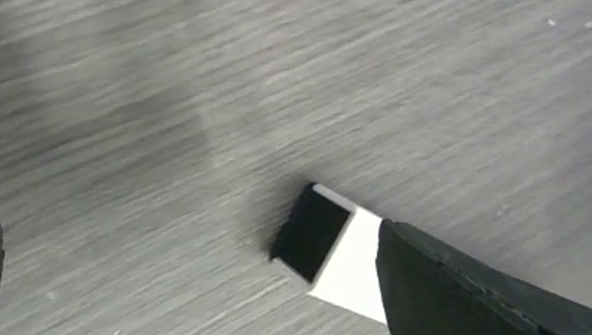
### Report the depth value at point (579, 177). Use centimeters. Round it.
28 cm

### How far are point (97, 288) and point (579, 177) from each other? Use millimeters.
206 mm

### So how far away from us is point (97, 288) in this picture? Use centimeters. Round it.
17 cm

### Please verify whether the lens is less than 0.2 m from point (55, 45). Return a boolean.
true

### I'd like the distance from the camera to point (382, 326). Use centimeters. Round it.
25 cm

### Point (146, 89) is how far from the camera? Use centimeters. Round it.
16 cm

